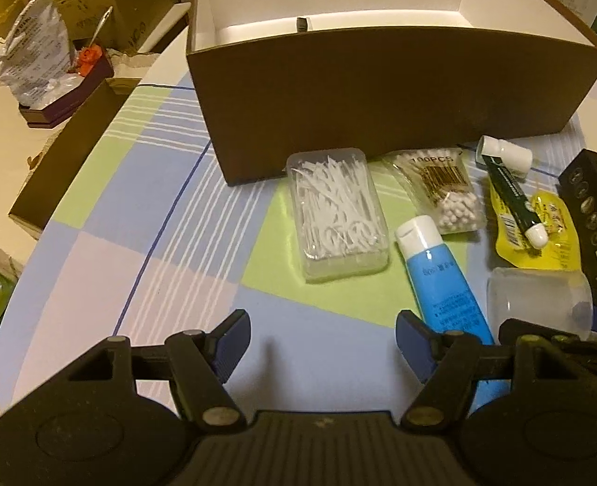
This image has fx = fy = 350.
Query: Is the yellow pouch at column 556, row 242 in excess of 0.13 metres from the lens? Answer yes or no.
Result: yes
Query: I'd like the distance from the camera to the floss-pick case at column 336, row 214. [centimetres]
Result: 21.3 centimetres
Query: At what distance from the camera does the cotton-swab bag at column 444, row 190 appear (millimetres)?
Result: 214 millimetres
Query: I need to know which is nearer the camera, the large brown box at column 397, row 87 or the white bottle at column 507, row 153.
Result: the large brown box
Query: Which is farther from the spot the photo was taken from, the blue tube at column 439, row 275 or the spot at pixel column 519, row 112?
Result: the spot at pixel column 519, row 112
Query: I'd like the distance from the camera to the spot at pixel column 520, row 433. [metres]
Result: 0.047 metres
